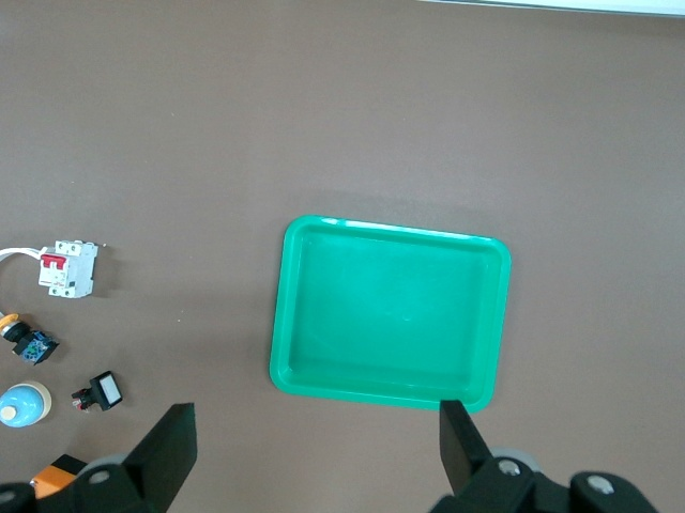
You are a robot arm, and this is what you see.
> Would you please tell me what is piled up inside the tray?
Nothing is piled up inside the tray, as it is empty.
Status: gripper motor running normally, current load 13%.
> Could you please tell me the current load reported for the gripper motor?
The reported gripper motor load is 13%.
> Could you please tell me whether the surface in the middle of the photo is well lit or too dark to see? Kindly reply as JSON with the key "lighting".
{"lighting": "well lit"}
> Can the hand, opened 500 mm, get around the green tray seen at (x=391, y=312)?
Yes
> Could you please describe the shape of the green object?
It is a rectangle with rounded corners.
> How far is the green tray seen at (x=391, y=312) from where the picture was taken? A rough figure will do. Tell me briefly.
629 mm from the camera.
